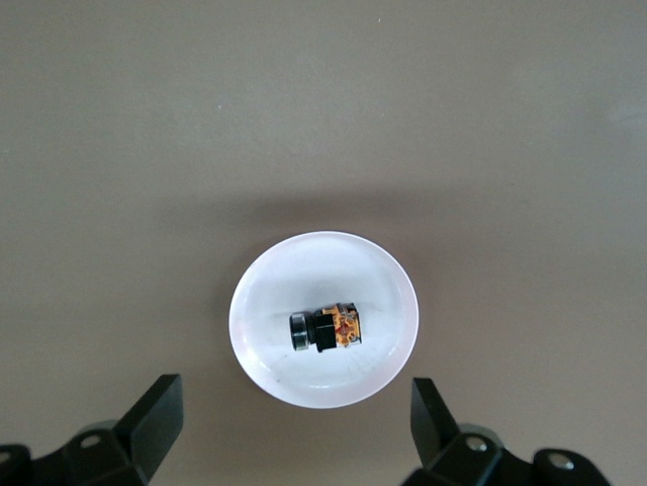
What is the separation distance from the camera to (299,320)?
37.1 centimetres

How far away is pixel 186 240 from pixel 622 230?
0.438m

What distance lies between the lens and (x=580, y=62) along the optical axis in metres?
0.362

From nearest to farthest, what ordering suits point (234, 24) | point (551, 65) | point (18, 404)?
1. point (234, 24)
2. point (551, 65)
3. point (18, 404)

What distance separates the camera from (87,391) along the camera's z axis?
396 mm

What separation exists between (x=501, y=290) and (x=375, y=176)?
17.8 centimetres

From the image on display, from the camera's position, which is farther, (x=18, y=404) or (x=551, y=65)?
(x=18, y=404)

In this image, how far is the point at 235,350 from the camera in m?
0.376

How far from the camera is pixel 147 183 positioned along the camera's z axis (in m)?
0.359

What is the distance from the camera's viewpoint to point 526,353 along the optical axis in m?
0.420

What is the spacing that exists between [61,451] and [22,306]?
13.80 inches

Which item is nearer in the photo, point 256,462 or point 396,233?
point 396,233

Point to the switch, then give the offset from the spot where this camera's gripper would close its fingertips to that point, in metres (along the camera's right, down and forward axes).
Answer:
(326, 330), offset (0.011, 0.021, 0.203)

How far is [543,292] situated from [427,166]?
0.602 ft

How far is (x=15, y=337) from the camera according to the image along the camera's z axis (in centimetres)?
38.0

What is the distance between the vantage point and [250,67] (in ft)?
1.131

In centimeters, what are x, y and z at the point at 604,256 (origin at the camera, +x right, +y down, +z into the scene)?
(28.9, 1.2, 40.3)

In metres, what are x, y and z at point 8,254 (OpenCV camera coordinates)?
(-0.298, 0.009, 0.363)
